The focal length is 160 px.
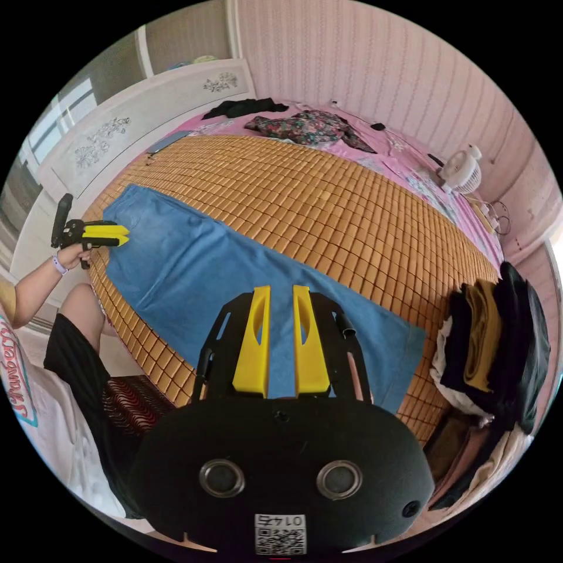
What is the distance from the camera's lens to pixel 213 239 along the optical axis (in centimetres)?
33.1

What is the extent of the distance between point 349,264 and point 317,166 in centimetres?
36.3

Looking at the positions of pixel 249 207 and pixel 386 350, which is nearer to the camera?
pixel 386 350

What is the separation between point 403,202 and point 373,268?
31.3 centimetres

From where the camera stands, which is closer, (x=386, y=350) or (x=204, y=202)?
(x=386, y=350)

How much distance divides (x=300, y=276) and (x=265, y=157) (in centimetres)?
46.2

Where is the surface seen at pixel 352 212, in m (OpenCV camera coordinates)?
(0.177, -0.189, 0.368)

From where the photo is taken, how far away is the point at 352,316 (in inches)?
10.70

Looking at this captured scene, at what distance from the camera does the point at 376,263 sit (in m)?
0.32

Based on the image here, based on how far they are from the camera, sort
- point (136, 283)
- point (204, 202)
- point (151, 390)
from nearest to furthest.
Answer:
1. point (151, 390)
2. point (136, 283)
3. point (204, 202)

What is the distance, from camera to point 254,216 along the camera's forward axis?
359mm

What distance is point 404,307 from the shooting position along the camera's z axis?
0.28 metres

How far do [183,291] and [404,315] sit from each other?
442mm

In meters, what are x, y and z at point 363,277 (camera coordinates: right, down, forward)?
(0.162, -0.019, 0.305)

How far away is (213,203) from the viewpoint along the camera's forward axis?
37.9cm

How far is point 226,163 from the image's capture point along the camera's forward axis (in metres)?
0.45

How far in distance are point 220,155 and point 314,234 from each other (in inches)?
19.94

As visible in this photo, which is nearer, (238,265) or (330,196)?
(238,265)

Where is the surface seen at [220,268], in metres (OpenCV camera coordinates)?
(-0.122, -0.037, 0.308)

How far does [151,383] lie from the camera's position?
234 millimetres

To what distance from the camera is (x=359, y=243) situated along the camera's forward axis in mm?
334

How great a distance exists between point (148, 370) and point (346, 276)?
0.44 meters

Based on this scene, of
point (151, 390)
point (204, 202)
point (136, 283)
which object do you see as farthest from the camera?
point (204, 202)
